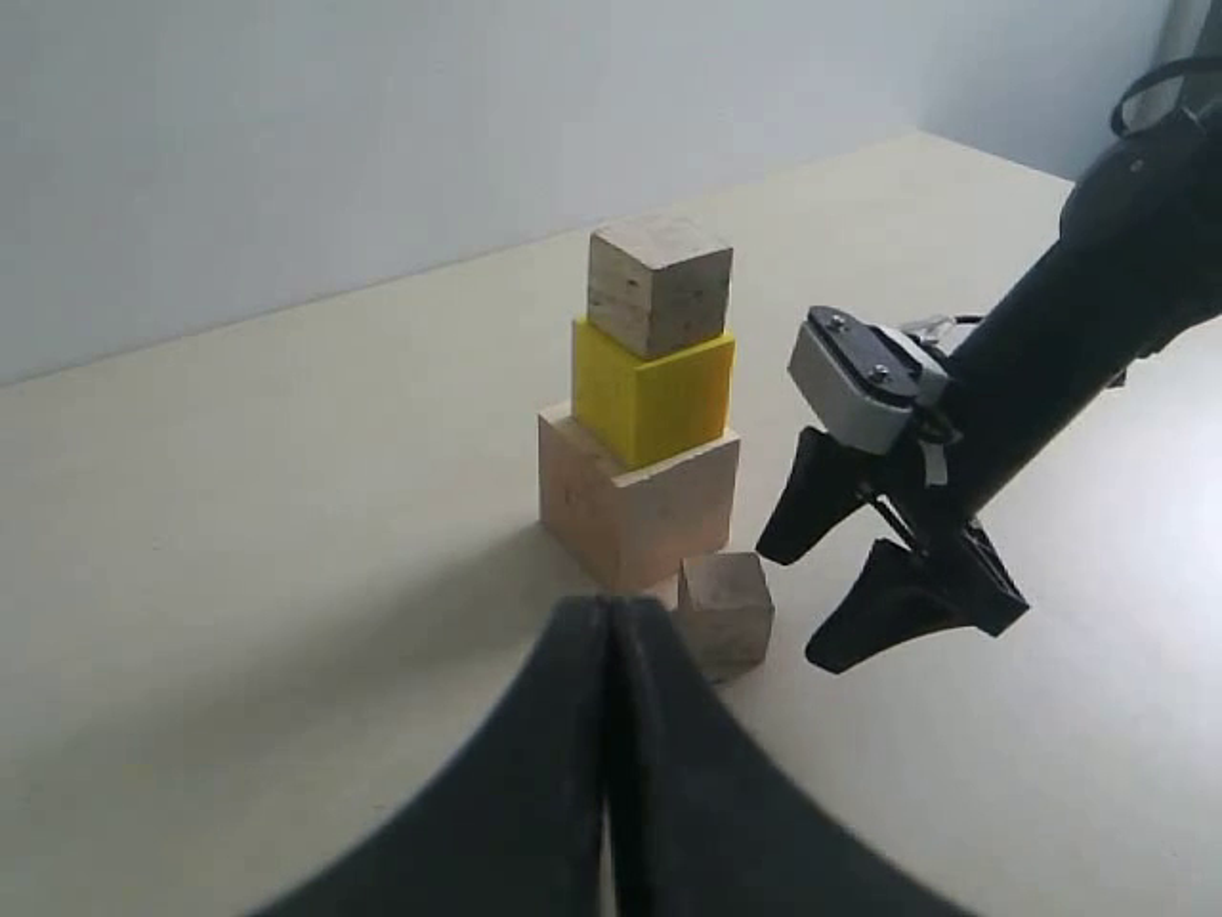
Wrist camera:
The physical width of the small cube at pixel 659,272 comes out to 6.7 cm.
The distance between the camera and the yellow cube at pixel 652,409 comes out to 46.0 cm.
